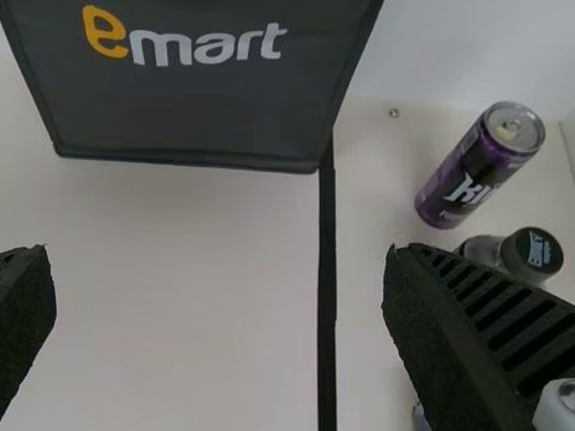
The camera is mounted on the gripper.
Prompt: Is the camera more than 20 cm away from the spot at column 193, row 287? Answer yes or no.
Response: yes

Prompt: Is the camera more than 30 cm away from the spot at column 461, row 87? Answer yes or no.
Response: yes

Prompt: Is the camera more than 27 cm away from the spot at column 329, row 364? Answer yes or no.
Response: yes

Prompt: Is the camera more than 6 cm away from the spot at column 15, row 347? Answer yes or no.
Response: yes

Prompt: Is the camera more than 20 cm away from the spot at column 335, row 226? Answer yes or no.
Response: yes

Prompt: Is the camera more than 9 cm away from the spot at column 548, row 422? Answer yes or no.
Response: no

